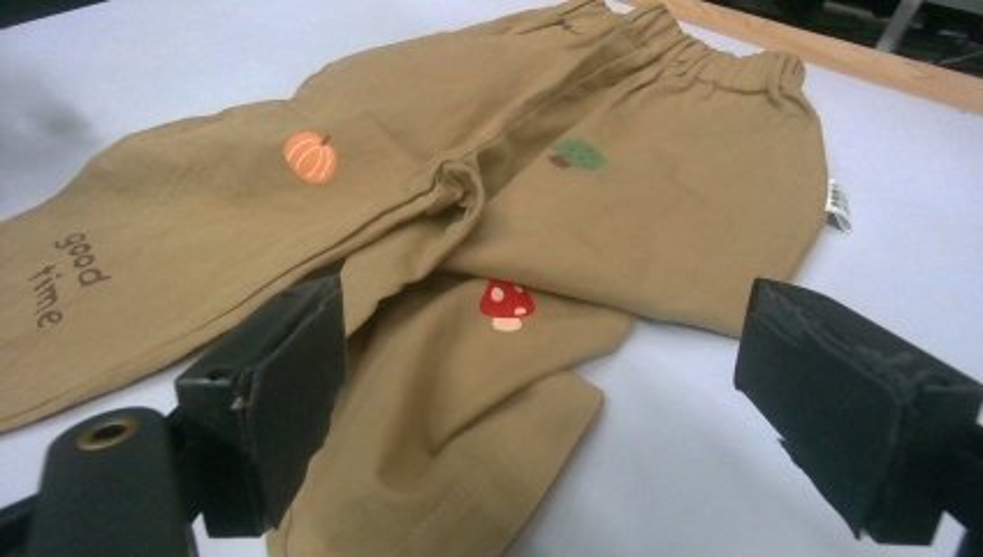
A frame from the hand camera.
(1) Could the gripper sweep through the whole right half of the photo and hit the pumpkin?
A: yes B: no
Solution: B: no
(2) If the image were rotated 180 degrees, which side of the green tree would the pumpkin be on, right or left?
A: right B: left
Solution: A: right
